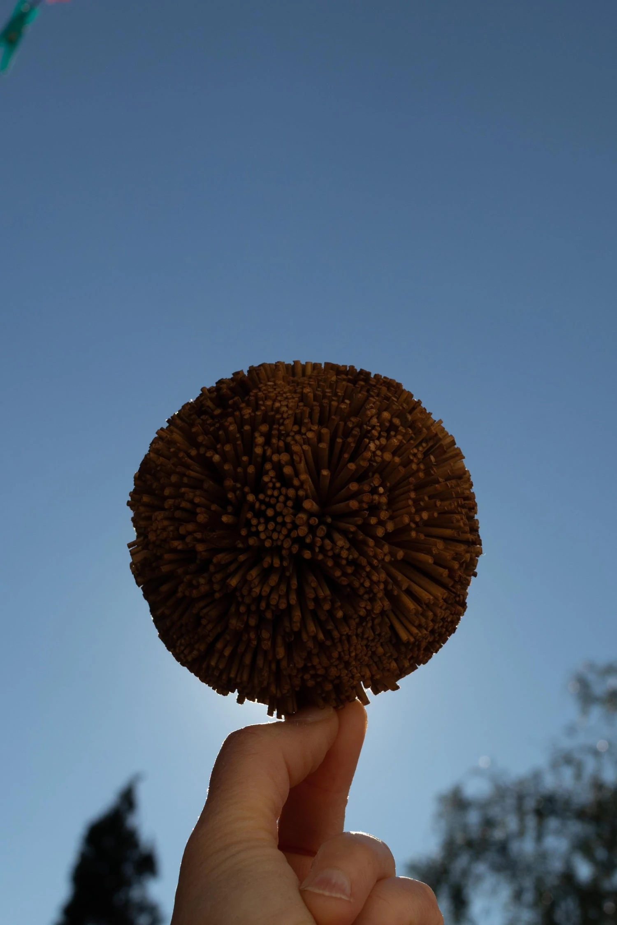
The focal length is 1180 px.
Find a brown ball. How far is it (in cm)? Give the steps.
Pixel: (302, 535)
Edges: (136, 533), (477, 535)
Size in the image = sqrt((477 - 136)^2 + (535 - 533)^2) = 341 px
Real size ≈ 10.0 cm
Distance from the camera = focal length * real size / size in the image = 1180 * 10.0 / 341 = 34.6 cm
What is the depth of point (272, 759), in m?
0.349
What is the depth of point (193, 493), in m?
0.344
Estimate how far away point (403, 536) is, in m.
0.346
